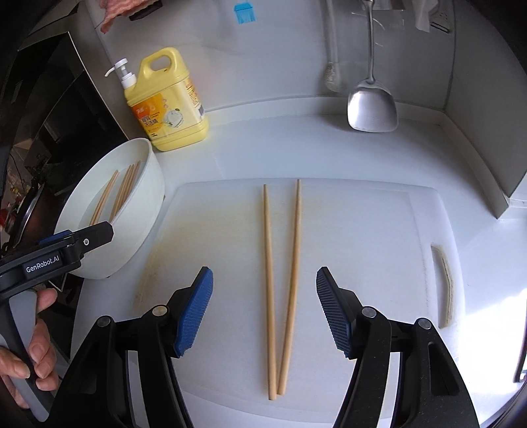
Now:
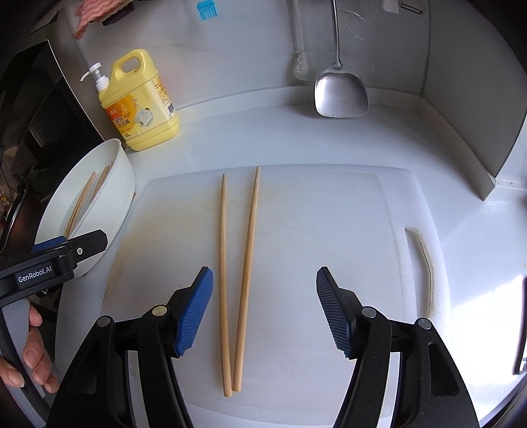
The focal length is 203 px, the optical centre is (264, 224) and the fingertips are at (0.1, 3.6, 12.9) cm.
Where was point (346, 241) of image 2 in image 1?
[381, 256]
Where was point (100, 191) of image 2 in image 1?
[133, 193]
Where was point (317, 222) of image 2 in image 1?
[355, 237]
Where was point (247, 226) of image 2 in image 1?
[292, 239]
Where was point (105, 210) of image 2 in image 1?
[137, 213]
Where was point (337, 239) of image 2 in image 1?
[373, 254]
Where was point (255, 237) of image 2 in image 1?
[300, 250]
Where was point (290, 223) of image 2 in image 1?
[332, 237]
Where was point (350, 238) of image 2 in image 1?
[384, 253]
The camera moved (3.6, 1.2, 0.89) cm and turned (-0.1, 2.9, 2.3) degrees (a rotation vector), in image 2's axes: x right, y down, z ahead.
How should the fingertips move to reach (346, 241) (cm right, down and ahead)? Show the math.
Same point in image 1: (381, 256)
Lens distortion: too large to triangulate
Depth ≈ 17.9 cm
Right of the camera ≈ 7.7 cm
Down from the camera ≈ 1.6 cm
Offset = (right, down, depth) − fingertips = (7.7, 1.6, 17.9) − (0.1, 3.6, 12.9) = (7.6, -2.0, 5.0) cm
Between the fingers? no
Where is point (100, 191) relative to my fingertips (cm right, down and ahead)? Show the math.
Same point in image 1: (133, 193)
Lens distortion: too large to triangulate
Depth ≈ 20.2 cm
Right of the camera ≈ -21.8 cm
Down from the camera ≈ -4.4 cm
Offset = (right, down, depth) − fingertips = (-21.8, -4.4, 20.2) − (0.1, 3.6, 12.9) = (-21.9, -8.0, 7.3) cm
Between the fingers? no
